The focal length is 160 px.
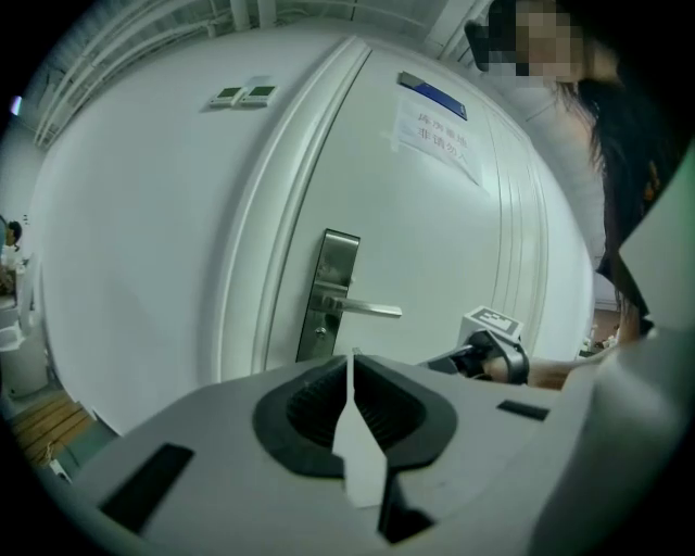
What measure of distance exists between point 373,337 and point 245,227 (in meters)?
0.339

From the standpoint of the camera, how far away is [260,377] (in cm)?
6.9

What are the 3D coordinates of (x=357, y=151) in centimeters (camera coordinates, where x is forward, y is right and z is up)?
(32.4, 2.1, 29.1)

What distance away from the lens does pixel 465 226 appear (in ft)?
1.245

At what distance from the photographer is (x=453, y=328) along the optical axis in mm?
382

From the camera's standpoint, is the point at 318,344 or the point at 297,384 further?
the point at 318,344

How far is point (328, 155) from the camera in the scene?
313mm

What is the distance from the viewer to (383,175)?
33.5 centimetres

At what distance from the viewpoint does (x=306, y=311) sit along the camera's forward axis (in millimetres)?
306

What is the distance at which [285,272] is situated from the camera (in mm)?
303

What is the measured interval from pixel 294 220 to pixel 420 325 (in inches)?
14.26

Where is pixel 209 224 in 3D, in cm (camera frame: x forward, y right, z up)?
(26.5, -28.4, 10.8)

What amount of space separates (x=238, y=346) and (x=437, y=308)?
0.451m

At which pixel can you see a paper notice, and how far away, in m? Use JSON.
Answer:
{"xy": [434, 135], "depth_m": 0.361}

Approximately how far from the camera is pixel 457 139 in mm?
378

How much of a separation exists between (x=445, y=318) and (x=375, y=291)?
8.25 inches

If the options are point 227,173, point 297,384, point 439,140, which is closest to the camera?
point 297,384

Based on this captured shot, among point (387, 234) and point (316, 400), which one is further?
point (387, 234)
